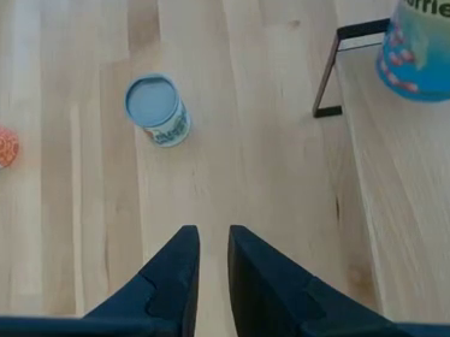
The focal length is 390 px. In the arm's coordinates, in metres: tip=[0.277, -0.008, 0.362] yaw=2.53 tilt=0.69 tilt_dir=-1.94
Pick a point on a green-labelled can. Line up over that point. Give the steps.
Green-labelled can: pixel (155, 110)
Spot straight below the gripper: (249, 287)
Offset right in the image ≈ -0.090 m
Offset up in the image ≈ 0.193 m
Image right, in the arm's axes = (cos(yaw), sin(yaw)) = (cos(2.53), sin(2.53)) = (-0.819, 0.574)
Image up, in the arm's axes = (-sin(yaw), cos(yaw)) = (-0.574, -0.819)
Move = offset right × image right + offset up × image up = -0.090 × (-0.819, 0.574) + 0.193 × (-0.574, -0.819) = (-0.037, -0.210) m
Target = tip + move = (0.277, -0.008) + (-0.037, -0.210) = (0.240, -0.218) m
Length of the move = √((-0.037)² + (-0.210)²) = 0.213 m
Lined up before moving (within 0.02 m)? 0.213 ≥ 0.02, so no
